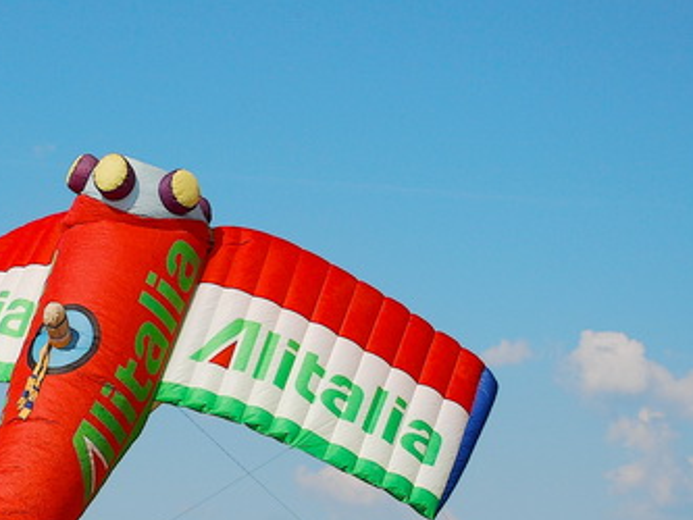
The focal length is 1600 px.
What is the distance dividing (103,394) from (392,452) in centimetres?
329

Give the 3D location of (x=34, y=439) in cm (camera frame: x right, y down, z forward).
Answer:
(-330, 190, 1670)

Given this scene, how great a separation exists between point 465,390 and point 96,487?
434 cm

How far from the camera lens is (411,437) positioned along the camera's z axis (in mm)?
17948

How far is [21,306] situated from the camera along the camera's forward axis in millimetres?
18738

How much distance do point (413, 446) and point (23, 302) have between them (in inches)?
193

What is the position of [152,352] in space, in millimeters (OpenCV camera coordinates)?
(-2143, 1022, 17690)

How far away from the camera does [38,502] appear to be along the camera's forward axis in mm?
16259

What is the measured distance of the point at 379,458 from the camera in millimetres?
17813

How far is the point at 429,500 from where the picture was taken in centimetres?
1774

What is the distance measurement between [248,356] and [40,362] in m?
2.38

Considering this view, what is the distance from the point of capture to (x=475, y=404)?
18372 mm

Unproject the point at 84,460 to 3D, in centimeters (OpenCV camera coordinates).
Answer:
(-278, 213, 1682)

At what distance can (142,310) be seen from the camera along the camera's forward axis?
58.1ft

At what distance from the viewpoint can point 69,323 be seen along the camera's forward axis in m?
17.4

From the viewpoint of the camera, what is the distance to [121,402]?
17.3 meters

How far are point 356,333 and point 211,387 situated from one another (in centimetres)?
179

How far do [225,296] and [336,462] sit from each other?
231 centimetres
